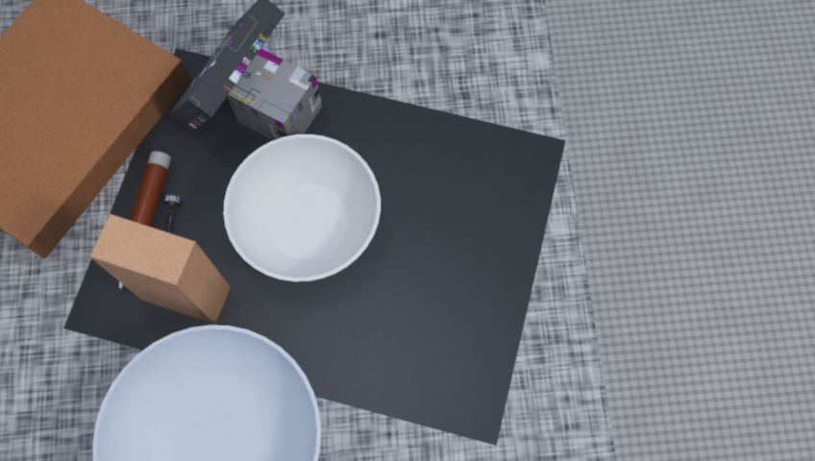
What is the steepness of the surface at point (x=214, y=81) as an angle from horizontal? 30 degrees
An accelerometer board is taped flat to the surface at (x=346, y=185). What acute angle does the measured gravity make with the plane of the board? 47 degrees
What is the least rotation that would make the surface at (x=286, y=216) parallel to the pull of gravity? 90 degrees
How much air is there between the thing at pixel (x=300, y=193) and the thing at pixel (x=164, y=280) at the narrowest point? 2.1 cm
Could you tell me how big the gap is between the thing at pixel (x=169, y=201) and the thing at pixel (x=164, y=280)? 1.2 cm
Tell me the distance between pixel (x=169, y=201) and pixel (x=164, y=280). 15.1 cm
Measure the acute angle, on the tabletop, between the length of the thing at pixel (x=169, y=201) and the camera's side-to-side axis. 86 degrees
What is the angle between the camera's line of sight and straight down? 19 degrees
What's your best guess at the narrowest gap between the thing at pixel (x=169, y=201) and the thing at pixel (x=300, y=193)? 5.3 cm
